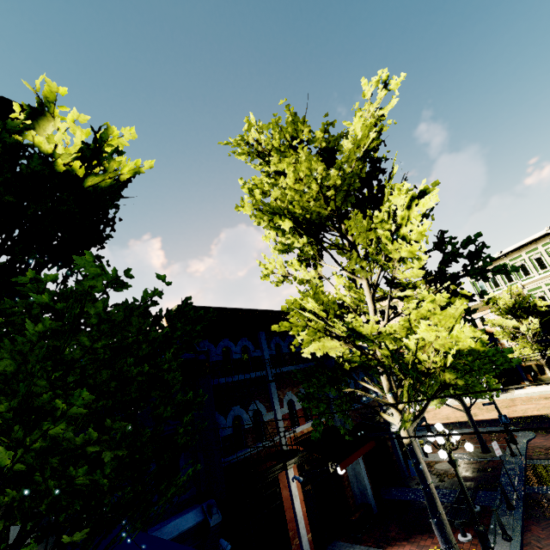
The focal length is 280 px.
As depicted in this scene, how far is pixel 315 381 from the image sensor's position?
8000 mm

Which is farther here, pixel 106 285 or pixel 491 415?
pixel 491 415

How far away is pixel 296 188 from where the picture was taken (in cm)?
1025

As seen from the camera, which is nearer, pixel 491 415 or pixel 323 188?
pixel 323 188

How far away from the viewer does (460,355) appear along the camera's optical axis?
789cm

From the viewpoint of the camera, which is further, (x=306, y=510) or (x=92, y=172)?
(x=306, y=510)

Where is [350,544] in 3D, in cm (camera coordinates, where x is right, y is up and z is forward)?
(285, -1022, 1043)

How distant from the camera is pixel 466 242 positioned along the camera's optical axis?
25.4 ft

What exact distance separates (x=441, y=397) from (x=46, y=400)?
4334 millimetres

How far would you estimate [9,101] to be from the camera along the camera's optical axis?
270 inches

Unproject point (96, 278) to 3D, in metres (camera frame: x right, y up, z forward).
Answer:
(-1.53, -0.03, 2.36)

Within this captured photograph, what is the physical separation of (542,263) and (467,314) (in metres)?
19.3

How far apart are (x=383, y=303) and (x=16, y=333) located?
4360 cm

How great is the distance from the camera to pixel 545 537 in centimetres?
868

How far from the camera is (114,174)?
2.70 meters

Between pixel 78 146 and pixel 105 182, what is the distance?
0.36 m

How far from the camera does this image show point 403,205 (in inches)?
307

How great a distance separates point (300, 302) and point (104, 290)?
6.48m

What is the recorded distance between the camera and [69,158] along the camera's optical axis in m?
2.22

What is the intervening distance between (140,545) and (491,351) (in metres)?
8.91

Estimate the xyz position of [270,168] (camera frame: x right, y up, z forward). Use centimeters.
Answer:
(-20, 459, 1180)

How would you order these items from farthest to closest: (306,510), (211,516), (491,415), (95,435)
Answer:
(491,415)
(306,510)
(211,516)
(95,435)

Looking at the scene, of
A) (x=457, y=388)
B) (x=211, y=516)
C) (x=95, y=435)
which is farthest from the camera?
(x=457, y=388)
